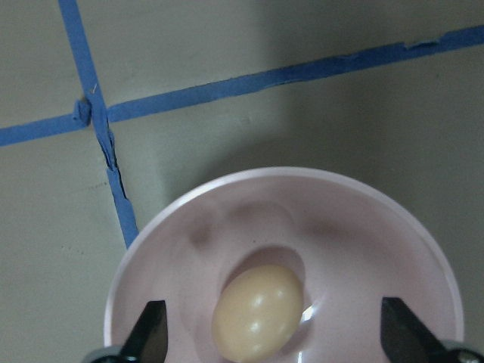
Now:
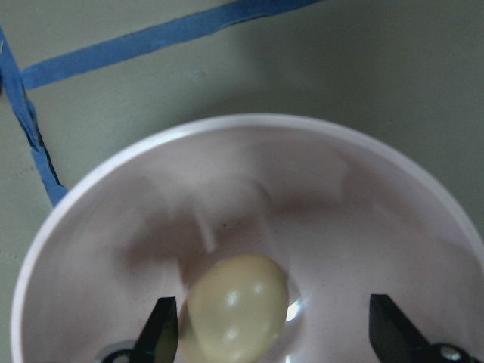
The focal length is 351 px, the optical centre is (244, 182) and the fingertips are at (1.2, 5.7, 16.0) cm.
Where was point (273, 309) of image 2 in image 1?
[289, 312]
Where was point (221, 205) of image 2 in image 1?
[252, 226]
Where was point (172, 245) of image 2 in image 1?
[212, 254]
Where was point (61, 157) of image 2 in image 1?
[130, 176]
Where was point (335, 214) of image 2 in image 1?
[345, 239]
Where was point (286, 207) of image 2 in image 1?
[305, 230]
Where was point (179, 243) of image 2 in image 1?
[218, 253]
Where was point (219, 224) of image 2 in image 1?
[250, 241]
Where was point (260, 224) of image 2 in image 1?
[283, 242]
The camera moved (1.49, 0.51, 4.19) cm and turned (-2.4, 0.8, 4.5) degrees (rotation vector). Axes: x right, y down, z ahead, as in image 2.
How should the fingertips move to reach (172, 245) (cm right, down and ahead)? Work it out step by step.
Match in image 1: (212, 254)
Lens distortion: small
Without the rotation = (212, 254) rotated by (2.4, -0.8, -4.5) degrees = (212, 241)
Parallax in x = 212 − 172 = 40 px
Pixels from centre = 212 − 244 = -32 px
Depth = (focal length × move right − pixels from centre × move ahead) ÷ parallax = (351 × 1.49 − (-32) × 4.19) ÷ 40 = (522.99 − (-134.08)) ÷ 40 = 657.07 ÷ 40 = 16.4 cm
Right of the camera = (x − centre x) × depth ÷ focal length = (172 − 244) × 16.4 ÷ 351 = -3.4 cm
Down from the camera = (y − centre y) × depth ÷ focal length = (245 − 182) × 16.4 ÷ 351 = 2.9 cm
Offset = (right, down, depth) − fingertips = (-3.4, 2.9, 16.4) − (1.2, 5.7, 16.0) = (-4.6, -2.8, 0.4) cm
Would the fingertips close on that exact spot? no
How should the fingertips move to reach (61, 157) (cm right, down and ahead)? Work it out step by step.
Match in image 1: (130, 176)
Lens distortion: small
Without the rotation = (130, 176) rotated by (2.4, -0.8, -4.5) degrees = (124, 170)
Parallax in x = 124 − 61 = 63 px
Pixels from centre = 124 − 244 = -120 px
Depth = (focal length × move right − pixels from centre × move ahead) ÷ parallax = (351 × 1.49 − (-120) × 4.19) ÷ 63 = (522.99 − (-502.8)) ÷ 63 = 1025.79 ÷ 63 = 16.3 cm
Right of the camera = (x − centre x) × depth ÷ focal length = (61 − 244) × 16.3 ÷ 351 = -8.5 cm
Down from the camera = (y − centre y) × depth ÷ focal length = (157 − 182) × 16.3 ÷ 351 = -1.2 cm
Offset = (right, down, depth) − fingertips = (-8.5, -1.2, 16.3) − (1.2, 5.7, 16.0) = (-9.7, -6.9, 0.3) cm
Would the fingertips close on that exact spot? no
